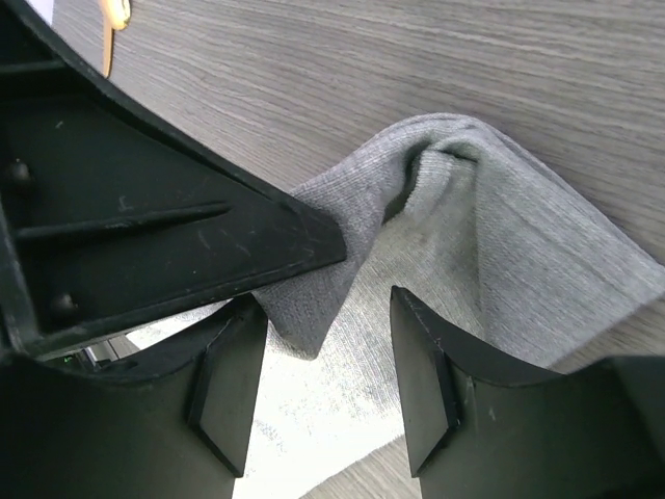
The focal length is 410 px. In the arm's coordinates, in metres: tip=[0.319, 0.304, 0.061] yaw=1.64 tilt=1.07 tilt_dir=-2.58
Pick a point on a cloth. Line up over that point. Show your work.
Cloth: pixel (495, 243)
Going straight down, the gripper lands at: (326, 298)
Error right in the image ≈ 0.049 m
Error up in the image ≈ 0.020 m
Image right, in the arm's axes = (cos(yaw), sin(yaw)) = (cos(1.64), sin(1.64)) = (-0.069, 0.998)
Image up, in the arm's axes = (-sin(yaw), cos(yaw)) = (-0.998, -0.069)
Move = error right × image right + error up × image up = 0.049 × (-0.069, 0.998) + 0.020 × (-0.998, -0.069) = (-0.023, 0.048) m
Goal = tip + move = (0.319, 0.304) + (-0.023, 0.048) = (0.296, 0.352) m
Distance to move = √((-0.023)² + 0.048²) = 0.053 m
Lined up to begin with (within 0.02 m)? 0.053 ≥ 0.02, so no
